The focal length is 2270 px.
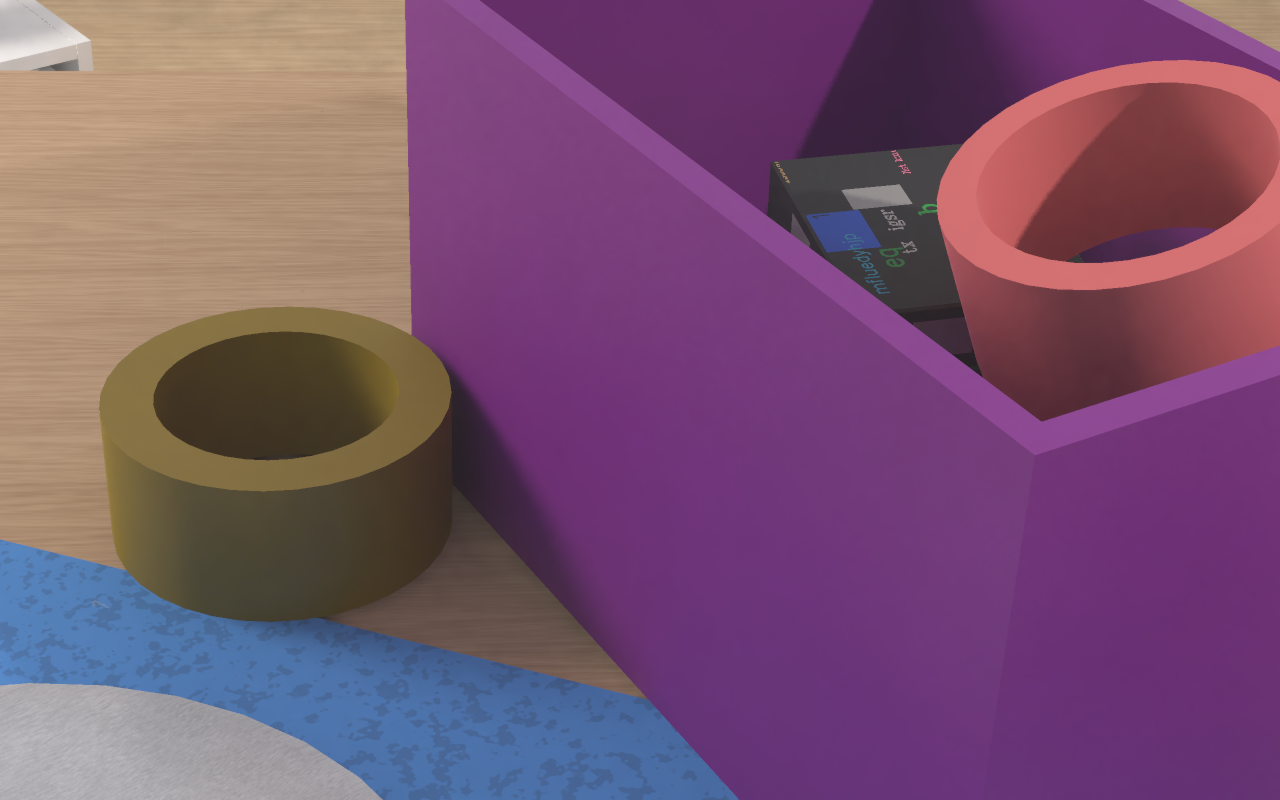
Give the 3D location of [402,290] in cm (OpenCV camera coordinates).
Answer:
(-9.1, -4.2, 86.8)

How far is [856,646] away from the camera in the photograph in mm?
553

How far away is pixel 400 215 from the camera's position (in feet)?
3.02

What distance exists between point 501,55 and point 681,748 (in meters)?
0.20

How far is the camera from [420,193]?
71.8 centimetres

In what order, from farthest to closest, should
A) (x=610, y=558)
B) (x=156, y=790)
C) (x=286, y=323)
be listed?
(x=286, y=323), (x=610, y=558), (x=156, y=790)

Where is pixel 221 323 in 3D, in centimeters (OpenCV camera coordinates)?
(-13.7, -2.5, 74.4)

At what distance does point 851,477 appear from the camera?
0.54 metres

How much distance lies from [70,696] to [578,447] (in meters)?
0.16

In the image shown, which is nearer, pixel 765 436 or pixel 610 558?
pixel 765 436

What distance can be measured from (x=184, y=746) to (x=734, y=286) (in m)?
0.20

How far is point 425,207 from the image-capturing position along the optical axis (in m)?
0.72

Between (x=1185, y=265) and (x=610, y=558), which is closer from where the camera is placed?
(x=1185, y=265)

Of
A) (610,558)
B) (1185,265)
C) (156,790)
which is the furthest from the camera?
(610,558)

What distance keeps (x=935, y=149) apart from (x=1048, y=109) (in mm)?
98

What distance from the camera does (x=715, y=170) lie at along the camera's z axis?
0.78 metres

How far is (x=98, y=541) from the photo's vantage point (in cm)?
72.4

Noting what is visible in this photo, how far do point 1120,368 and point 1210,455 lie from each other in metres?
0.06

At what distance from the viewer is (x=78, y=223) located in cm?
90.5

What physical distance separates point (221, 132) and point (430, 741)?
415 millimetres

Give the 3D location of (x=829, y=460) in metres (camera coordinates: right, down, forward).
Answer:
(0.045, 0.014, 0.542)

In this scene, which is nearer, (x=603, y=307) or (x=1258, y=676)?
(x=1258, y=676)

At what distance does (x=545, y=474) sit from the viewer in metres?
0.69
